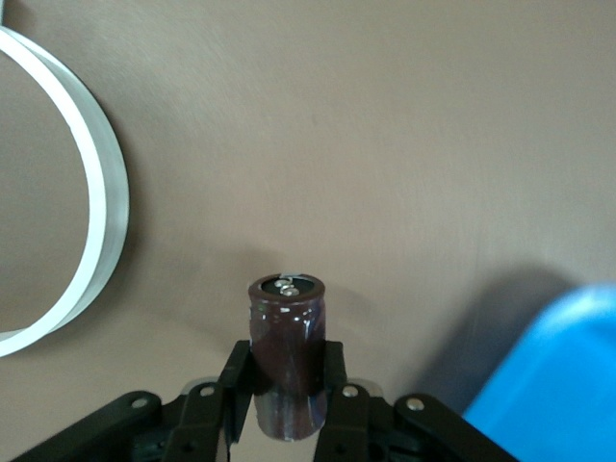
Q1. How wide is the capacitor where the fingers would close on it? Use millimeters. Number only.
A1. 26

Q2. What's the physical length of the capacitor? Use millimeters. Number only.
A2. 63

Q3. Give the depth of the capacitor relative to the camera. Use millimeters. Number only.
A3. 133

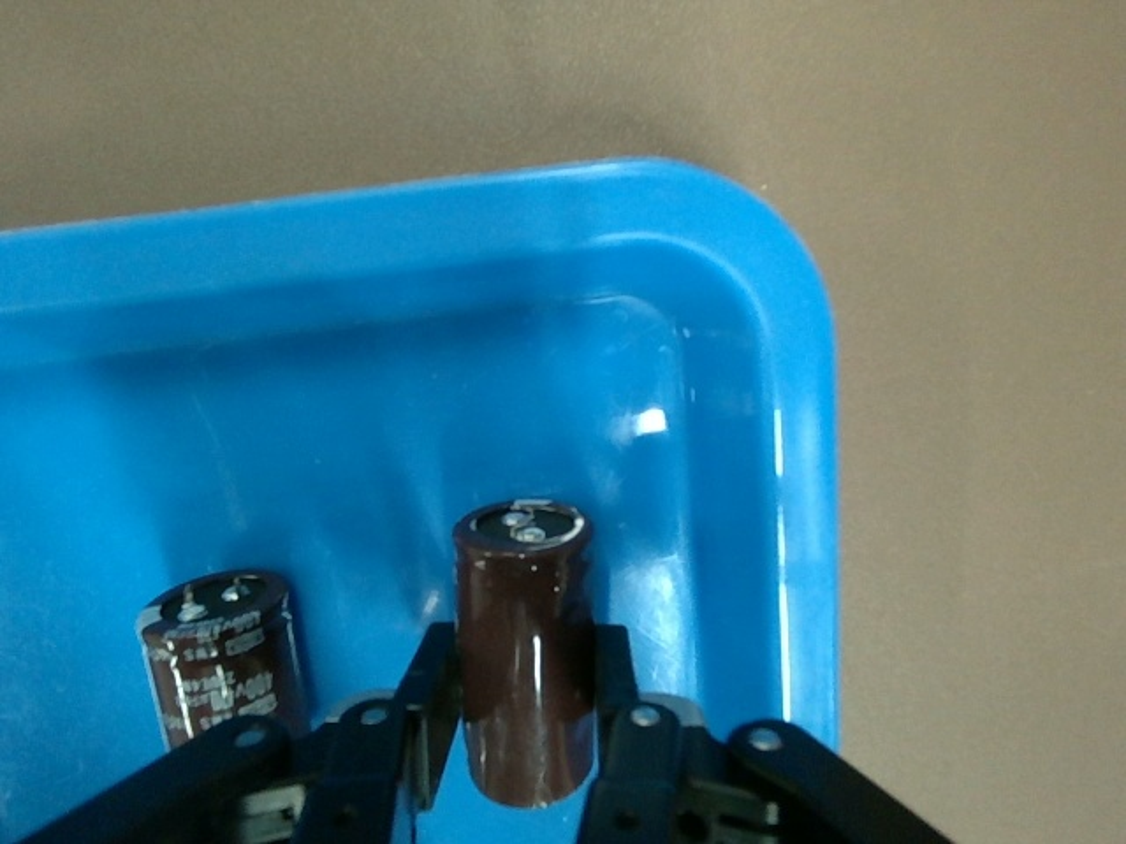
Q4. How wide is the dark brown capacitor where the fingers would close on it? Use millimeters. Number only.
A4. 28

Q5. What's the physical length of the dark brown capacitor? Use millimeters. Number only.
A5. 65

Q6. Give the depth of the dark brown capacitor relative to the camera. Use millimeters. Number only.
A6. 135

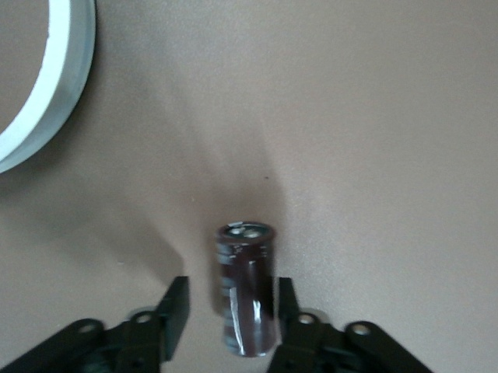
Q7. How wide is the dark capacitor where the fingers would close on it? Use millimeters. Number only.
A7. 24

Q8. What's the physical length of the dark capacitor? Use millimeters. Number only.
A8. 64

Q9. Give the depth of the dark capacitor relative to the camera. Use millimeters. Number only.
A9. 133

